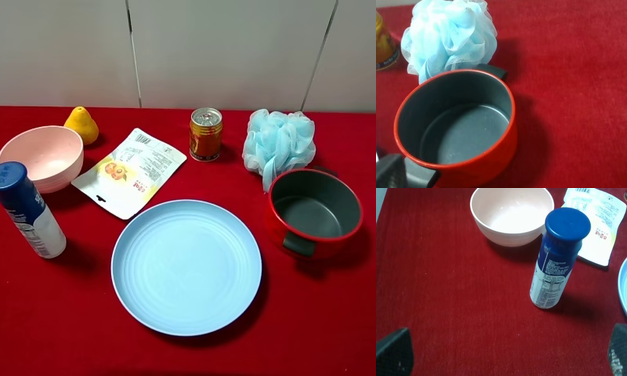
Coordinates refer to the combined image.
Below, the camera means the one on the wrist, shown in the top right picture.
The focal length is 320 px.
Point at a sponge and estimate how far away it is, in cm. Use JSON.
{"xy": [448, 37], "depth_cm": 44.0}
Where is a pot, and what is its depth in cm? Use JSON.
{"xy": [488, 166], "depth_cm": 36.5}
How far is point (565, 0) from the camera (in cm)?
62.5
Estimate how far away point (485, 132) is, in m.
0.442
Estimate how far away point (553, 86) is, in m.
0.487
